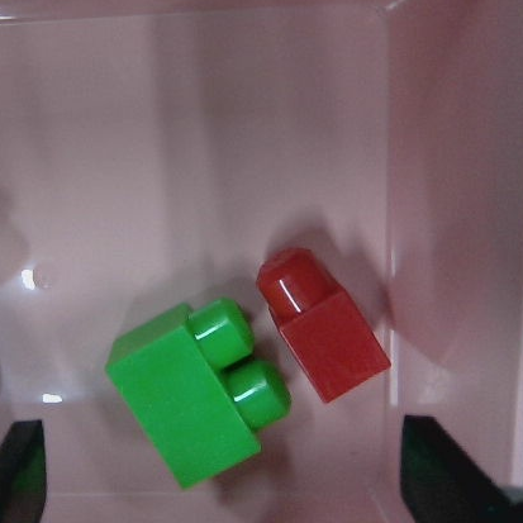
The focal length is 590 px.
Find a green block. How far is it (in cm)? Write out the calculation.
Position in the image: (200, 396)
Opposite edges: (158, 316), (245, 457)
Span in pixels = sqrt((245 - 158)^2 + (457 - 316)^2) = 166 px
Physical span ≈ 6.7 cm
Depth = focal length * physical span / span in pixels = 590 * 6.7 / 166 = 23.8 cm
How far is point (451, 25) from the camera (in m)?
0.191
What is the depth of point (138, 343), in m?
0.239
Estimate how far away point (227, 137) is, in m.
0.247
